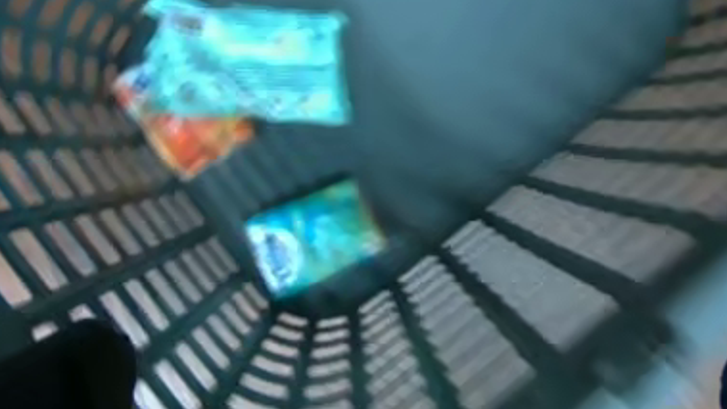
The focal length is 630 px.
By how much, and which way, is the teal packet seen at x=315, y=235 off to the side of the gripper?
2.6 in left
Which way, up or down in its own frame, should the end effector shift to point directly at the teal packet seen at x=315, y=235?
down
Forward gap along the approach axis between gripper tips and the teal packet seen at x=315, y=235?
9.7 in
